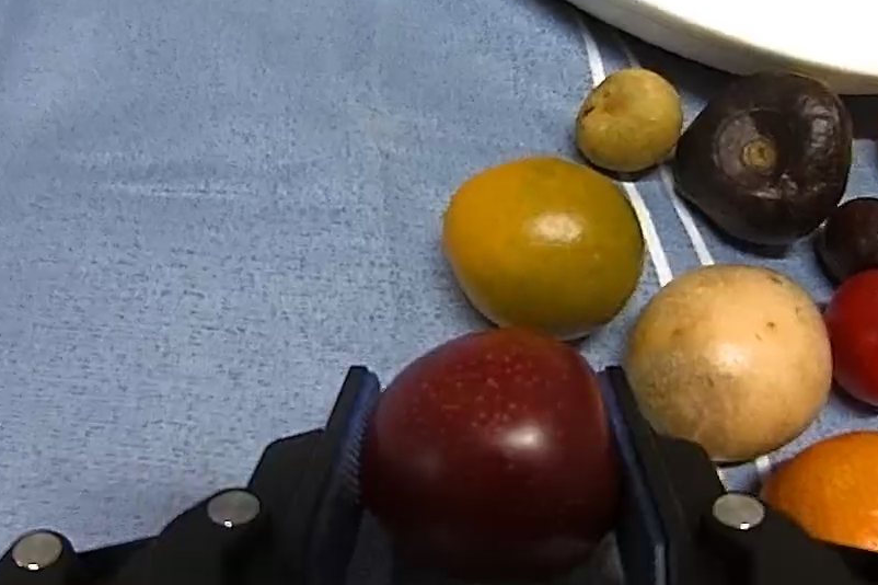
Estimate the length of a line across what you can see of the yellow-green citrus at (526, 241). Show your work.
True size ≈ 4.1 cm
Edges: (443, 224), (643, 265)
Size in the image = √((643 − 443)² + (265 − 224)²) = 204 px
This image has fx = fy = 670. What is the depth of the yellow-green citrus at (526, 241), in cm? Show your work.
Depth = focal length × true size / size in the image = 670 × 4.1 / 204 = 13.5 cm
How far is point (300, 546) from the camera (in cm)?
7.2
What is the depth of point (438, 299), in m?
0.15
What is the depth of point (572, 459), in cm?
9.0
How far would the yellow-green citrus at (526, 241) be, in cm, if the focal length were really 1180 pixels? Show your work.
Depth = focal length × true size / size in the image = 1180 × 4.1 / 204 = 23.7 cm
